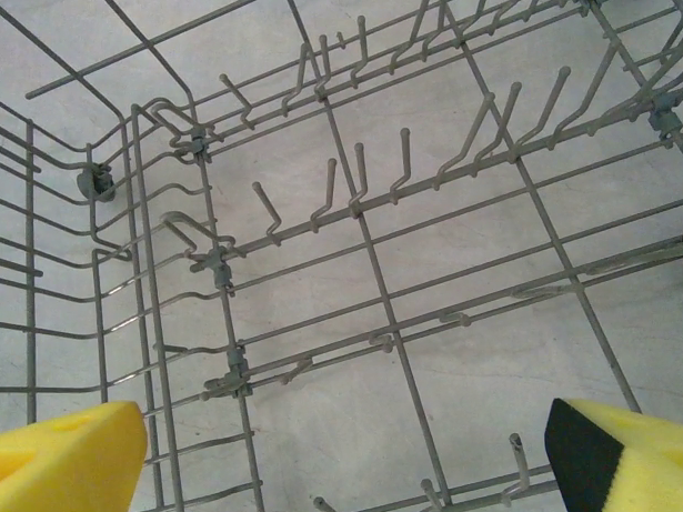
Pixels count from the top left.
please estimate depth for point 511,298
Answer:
29.4 cm
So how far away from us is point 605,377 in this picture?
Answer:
26.6 cm
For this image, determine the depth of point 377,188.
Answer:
34.5 cm
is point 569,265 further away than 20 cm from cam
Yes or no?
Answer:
yes
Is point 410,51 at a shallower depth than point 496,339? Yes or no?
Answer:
no
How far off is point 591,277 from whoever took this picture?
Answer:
28.5 cm
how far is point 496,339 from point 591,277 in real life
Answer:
7.4 cm
